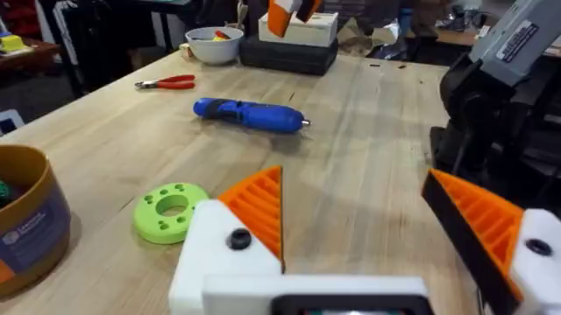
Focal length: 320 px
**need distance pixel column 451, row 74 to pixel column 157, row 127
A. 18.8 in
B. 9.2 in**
A. 18.8 in

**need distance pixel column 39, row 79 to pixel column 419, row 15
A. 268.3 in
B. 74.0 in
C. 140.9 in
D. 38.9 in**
C. 140.9 in

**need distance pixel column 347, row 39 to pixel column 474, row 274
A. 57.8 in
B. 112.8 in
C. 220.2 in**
A. 57.8 in

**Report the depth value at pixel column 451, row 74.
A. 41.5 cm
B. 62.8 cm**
A. 41.5 cm

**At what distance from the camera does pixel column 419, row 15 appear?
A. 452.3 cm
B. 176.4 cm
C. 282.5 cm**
B. 176.4 cm

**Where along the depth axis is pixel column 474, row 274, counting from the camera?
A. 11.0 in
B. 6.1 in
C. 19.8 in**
B. 6.1 in

